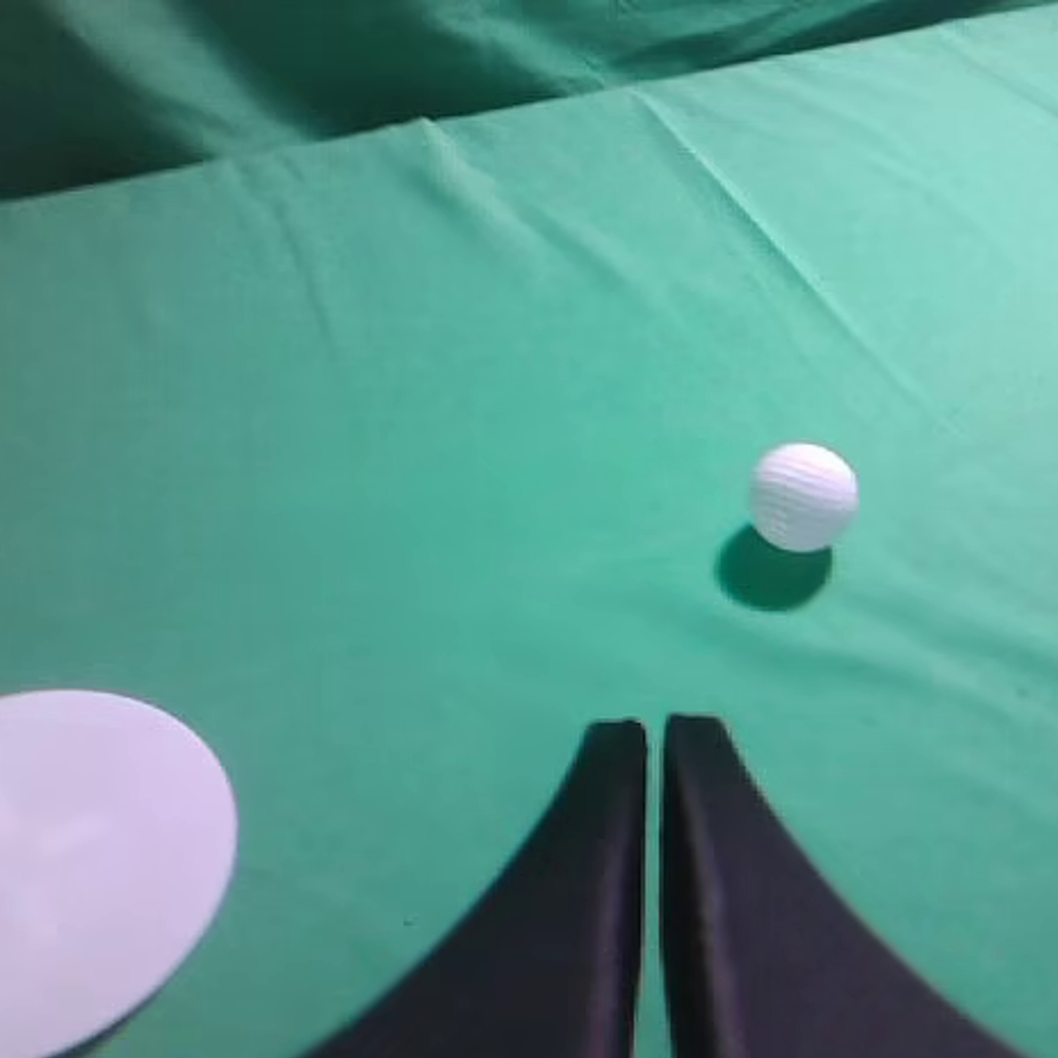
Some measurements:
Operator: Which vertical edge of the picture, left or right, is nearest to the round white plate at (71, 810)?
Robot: left
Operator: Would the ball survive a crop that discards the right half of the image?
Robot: no
